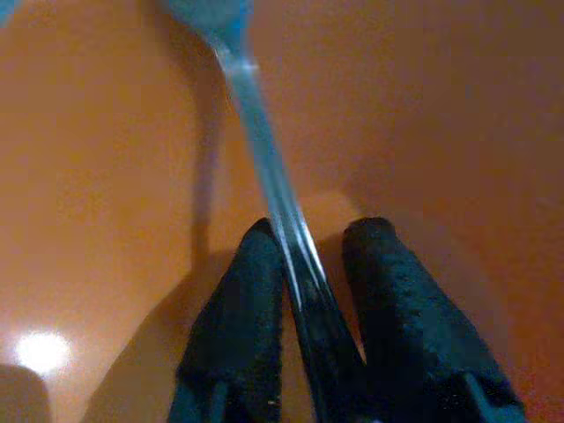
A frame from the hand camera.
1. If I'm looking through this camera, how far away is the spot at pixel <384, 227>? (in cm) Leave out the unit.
8.8
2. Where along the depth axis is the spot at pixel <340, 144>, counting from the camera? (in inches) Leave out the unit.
4.5
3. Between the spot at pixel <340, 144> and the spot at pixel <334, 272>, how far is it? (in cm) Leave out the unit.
4.3
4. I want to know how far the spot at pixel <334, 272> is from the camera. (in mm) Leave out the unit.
91
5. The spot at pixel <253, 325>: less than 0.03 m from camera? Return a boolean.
false
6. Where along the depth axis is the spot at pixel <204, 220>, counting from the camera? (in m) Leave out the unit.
0.110
